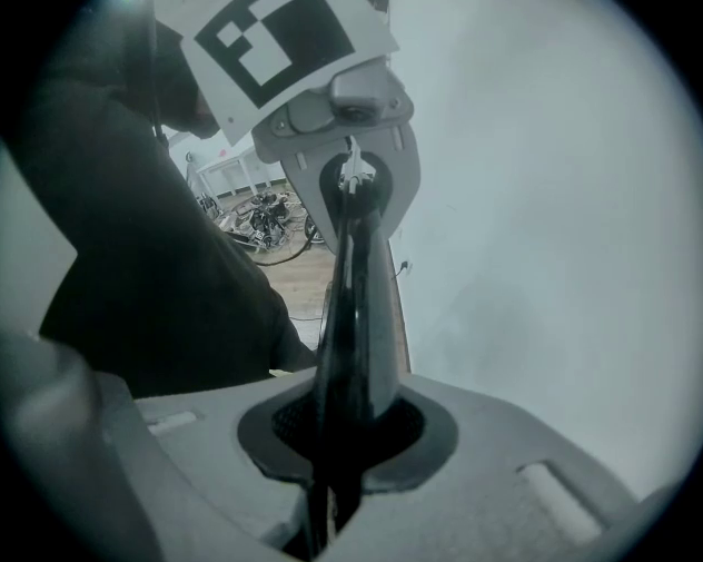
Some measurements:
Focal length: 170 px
farther from viewpoint the spot at column 400, row 209 vs the spot at column 485, row 218 = spot at column 485, row 218
depth at the spot at column 327, row 207 (cm) = 12.7
straight-line distance the spot at column 485, row 218 to the spot at column 411, row 368 (cm) = 80.2
the spot at column 389, row 171 camera depth (cm) = 10.6
the spot at column 476, row 219 to the spot at column 400, row 209 straight line (cm) = 35.0
the spot at column 411, row 368 camera depth (cm) = 81.8
measured depth of the spot at column 476, row 219 (cm) = 33.7
